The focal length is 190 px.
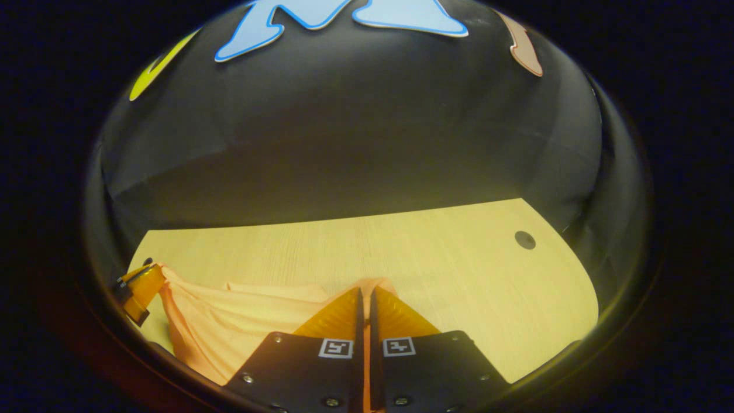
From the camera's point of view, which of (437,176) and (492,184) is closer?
(437,176)

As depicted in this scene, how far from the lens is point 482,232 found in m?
0.30

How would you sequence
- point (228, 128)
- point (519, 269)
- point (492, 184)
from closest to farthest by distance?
point (228, 128)
point (519, 269)
point (492, 184)

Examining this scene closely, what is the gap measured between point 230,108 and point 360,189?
25.1 centimetres

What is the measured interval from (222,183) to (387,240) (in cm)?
29.6

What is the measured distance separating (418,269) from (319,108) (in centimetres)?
27.7

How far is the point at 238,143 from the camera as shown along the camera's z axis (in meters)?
0.21

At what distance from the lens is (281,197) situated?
28.2 centimetres

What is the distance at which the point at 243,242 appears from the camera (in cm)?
27.6

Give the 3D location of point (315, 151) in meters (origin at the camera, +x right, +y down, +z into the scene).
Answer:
(-0.070, -0.087, 0.241)

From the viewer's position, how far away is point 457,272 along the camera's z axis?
232mm

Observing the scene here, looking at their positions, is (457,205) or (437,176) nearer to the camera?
(437,176)

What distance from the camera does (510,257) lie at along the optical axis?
24.0 cm

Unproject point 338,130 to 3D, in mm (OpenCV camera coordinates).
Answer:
(-37, -113, 227)

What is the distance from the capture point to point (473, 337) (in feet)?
0.47

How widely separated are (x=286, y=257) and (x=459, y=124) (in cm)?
35.5

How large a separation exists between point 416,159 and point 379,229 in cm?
14.3

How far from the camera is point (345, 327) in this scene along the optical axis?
0.261 ft

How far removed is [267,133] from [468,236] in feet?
1.20

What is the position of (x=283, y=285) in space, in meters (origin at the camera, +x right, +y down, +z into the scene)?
(-0.113, 0.121, 0.215)

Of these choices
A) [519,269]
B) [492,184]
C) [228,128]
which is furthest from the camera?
[492,184]

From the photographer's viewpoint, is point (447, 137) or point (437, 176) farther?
point (437, 176)

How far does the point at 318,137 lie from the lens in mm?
228
